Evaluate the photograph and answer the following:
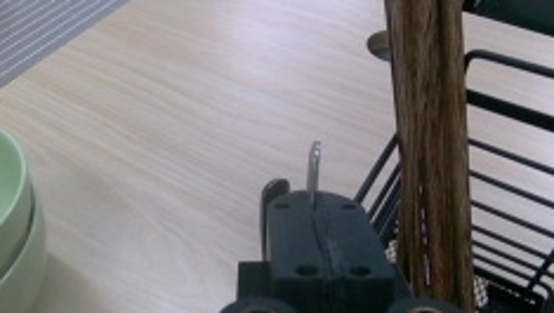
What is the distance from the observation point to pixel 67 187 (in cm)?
33.5

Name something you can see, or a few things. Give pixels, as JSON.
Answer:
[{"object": "thin metal utensil handle", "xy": [312, 172]}]

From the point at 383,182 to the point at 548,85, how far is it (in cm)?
17.4

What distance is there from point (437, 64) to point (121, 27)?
35.3 cm

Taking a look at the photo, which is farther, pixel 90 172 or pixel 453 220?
pixel 90 172

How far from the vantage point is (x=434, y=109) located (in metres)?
0.187

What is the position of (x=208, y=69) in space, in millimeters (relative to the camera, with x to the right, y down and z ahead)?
(-56, -70, 425)

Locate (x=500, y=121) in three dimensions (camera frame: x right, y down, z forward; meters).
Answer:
(0.164, -0.025, 0.382)

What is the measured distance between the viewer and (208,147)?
0.361 m

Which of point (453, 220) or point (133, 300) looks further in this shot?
point (133, 300)

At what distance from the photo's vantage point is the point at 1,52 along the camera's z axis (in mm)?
441

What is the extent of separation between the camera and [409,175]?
0.181 metres

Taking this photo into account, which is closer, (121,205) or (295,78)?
(121,205)

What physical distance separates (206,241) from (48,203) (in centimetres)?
10.9

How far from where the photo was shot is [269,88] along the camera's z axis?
0.407 metres

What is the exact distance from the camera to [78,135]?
1.212 ft

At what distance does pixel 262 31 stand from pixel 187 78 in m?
0.089

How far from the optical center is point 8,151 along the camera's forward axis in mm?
248
